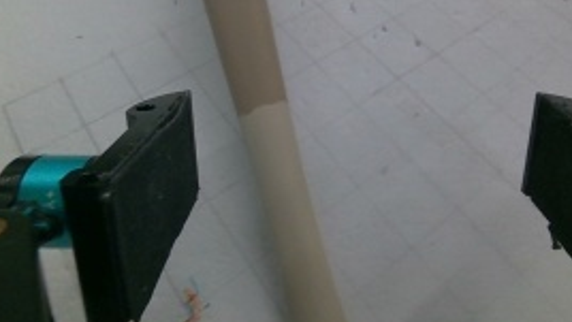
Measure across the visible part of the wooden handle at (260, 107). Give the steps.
Actual size ≈ 1.7 cm
Edges: (238, 113), (287, 101)
Size in pixels = √((287 - 238)² + (113 - 101)²) = 50 px
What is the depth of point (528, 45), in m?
0.181
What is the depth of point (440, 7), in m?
0.192
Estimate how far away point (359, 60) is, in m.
0.174
